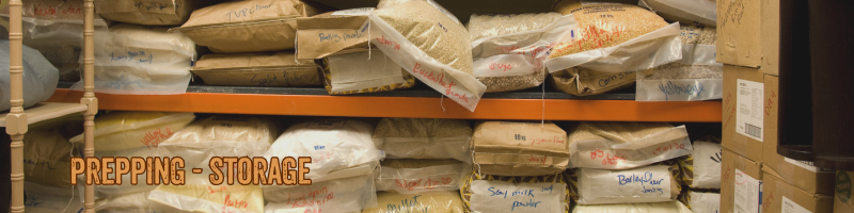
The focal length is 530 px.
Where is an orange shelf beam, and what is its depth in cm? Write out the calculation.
Location: (399, 105)
Opposite edges: (47, 100), (720, 111)
Apparent size = sqrt((720 - 47)^2 + (111 - 100)^2) = 673 px
Real size: about 247.2 cm
Distance from the camera = focal length * real size / apparent size = 530 * 247.2 / 673 = 194.7 cm
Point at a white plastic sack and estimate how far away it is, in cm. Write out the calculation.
Location: (142, 61)
Opposite edges: (81, 62), (194, 59)
Apparent size = sqrt((194 - 81)^2 + (62 - 59)^2) = 113 px
Real size: about 42.2 cm
Distance from the camera = focal length * real size / apparent size = 530 * 42.2 / 113 = 197.9 cm
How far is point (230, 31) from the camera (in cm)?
191.6
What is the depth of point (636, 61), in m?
1.885
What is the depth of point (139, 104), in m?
2.001
